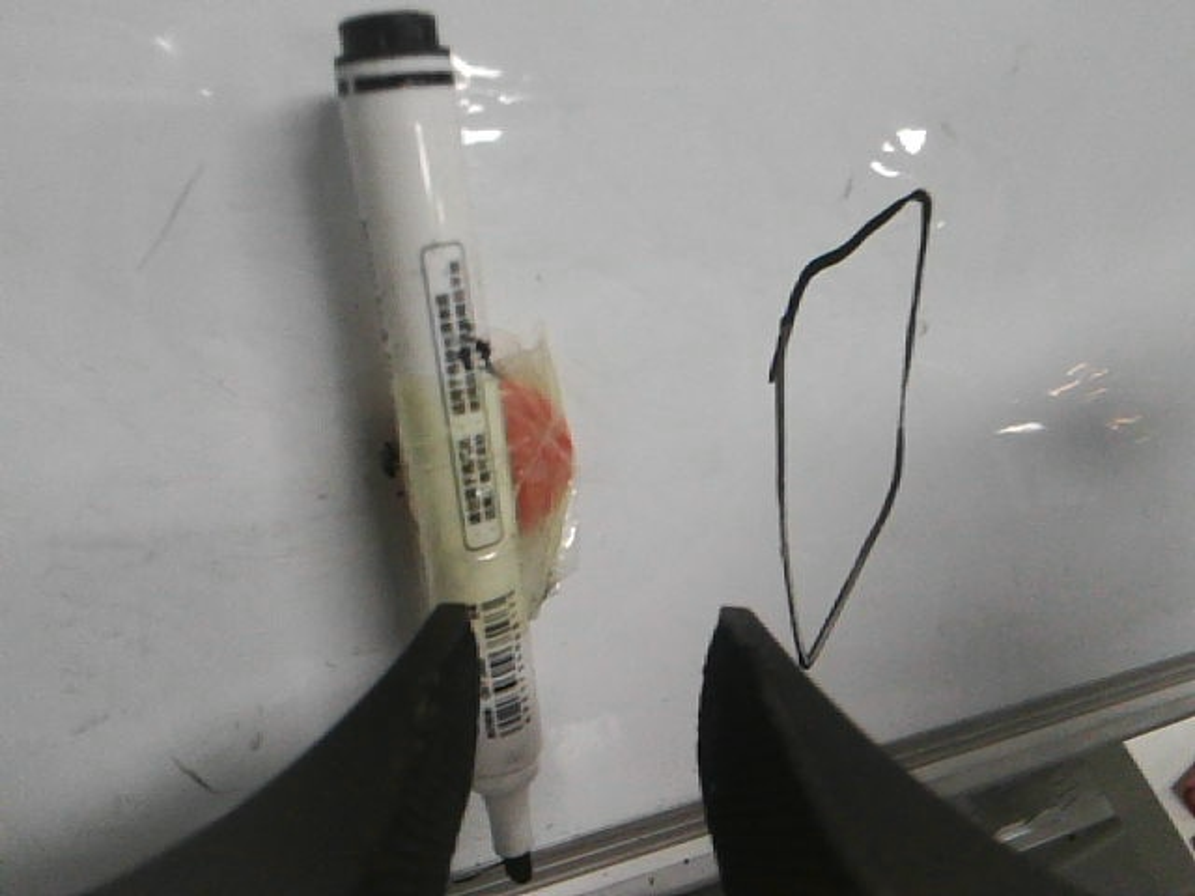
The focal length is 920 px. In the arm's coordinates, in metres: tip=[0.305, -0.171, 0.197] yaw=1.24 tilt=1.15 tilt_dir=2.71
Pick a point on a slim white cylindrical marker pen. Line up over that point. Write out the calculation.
Slim white cylindrical marker pen: at (396, 88)
Going straight down, the gripper lands at: (513, 838)
Gap right in the image ≈ -0.037 m
Gap up in the image ≈ 0.054 m
Image right, in the arm's axes = (cos(yaw), sin(yaw)) = (cos(1.24), sin(1.24)) = (0.325, 0.946)
Image up, in the arm's axes = (-sin(yaw), cos(yaw)) = (-0.946, 0.325)
Move = gap right · image right + gap up · image up = -0.037 · (0.325, 0.946) + 0.054 · (-0.946, 0.325) = (-0.063, -0.017) m
Goal = tip + move = (0.305, -0.171) + (-0.063, -0.017) = (0.242, -0.188) m
Distance to move = √((-0.063)² + (-0.017)²) = 0.065 m
Lined up to begin with (within 0.02 m)? 0.065 ≥ 0.02, so no
